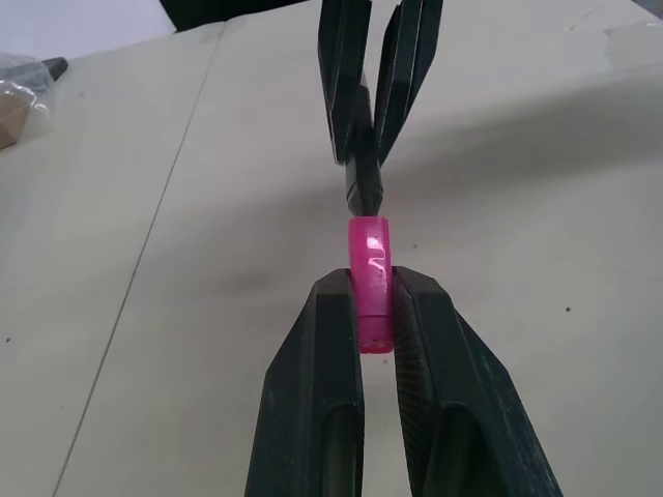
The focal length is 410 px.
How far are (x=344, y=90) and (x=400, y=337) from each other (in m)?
0.075

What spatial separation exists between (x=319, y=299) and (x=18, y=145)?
488mm

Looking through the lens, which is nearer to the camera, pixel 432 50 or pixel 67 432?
pixel 432 50

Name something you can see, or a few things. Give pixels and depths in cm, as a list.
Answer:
- cap [372,281]: 9.4 cm

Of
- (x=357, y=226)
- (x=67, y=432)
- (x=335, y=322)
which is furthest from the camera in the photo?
(x=67, y=432)

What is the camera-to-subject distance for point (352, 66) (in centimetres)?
11.8

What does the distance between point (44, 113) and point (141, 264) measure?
0.316m

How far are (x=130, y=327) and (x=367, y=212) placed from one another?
0.184 m

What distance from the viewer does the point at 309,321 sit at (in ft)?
0.244

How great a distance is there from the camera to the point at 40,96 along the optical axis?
445 millimetres

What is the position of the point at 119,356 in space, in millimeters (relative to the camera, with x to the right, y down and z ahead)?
(-115, 57, 218)

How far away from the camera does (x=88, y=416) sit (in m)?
0.200

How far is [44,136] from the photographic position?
1.377 ft

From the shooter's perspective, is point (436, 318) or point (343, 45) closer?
point (436, 318)

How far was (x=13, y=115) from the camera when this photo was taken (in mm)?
420

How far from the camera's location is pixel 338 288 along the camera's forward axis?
0.275ft

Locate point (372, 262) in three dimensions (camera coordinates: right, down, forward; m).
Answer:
(0.009, 0.003, 0.096)

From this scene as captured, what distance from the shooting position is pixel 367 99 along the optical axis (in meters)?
0.123
